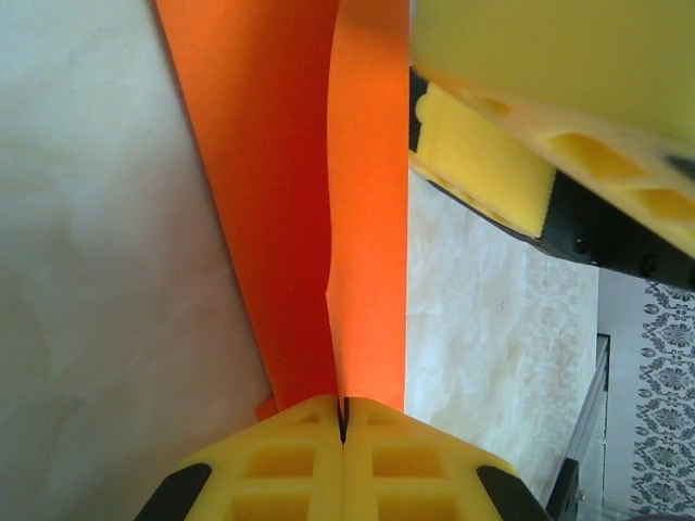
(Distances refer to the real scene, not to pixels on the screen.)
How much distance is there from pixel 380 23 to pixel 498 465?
86 mm

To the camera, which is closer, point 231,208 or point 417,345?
point 231,208

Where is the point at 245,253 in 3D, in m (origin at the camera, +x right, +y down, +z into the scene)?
(-0.019, -0.002, 0.085)

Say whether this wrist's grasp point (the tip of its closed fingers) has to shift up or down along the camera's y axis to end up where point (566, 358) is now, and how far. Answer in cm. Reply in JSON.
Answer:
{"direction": "down", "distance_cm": 4.4}

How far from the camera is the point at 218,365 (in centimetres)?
8.8

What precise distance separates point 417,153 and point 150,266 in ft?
0.247

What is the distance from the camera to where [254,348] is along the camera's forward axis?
9.5 cm

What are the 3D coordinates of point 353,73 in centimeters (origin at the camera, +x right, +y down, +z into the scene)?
(0.3, -4.0, 8.9)

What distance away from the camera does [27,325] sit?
2.42 inches

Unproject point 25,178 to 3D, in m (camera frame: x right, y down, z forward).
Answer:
(-0.045, -0.012, 0.060)

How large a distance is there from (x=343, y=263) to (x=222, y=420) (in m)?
0.043

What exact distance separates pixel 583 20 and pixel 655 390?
2.089 ft

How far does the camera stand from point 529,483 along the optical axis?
0.966 ft

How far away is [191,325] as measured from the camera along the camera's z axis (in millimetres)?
82

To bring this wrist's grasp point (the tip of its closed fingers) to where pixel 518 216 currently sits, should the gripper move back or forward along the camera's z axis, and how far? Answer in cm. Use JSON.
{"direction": "forward", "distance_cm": 2.9}

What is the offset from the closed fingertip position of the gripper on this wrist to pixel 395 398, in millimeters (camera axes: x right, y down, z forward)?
(16, 7, 37)

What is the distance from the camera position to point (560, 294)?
31.9cm

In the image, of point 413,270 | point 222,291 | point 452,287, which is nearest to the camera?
point 222,291

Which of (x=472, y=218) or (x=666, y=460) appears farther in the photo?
(x=666, y=460)

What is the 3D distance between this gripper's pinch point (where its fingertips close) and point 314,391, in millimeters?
9

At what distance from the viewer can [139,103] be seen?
0.234ft

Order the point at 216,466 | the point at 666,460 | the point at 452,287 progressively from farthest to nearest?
the point at 666,460 > the point at 452,287 > the point at 216,466

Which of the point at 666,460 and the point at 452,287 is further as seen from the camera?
the point at 666,460

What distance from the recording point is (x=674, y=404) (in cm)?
52.1

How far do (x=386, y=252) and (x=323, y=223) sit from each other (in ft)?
0.081

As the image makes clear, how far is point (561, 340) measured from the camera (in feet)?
1.097

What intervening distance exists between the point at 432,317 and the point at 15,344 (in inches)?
5.07
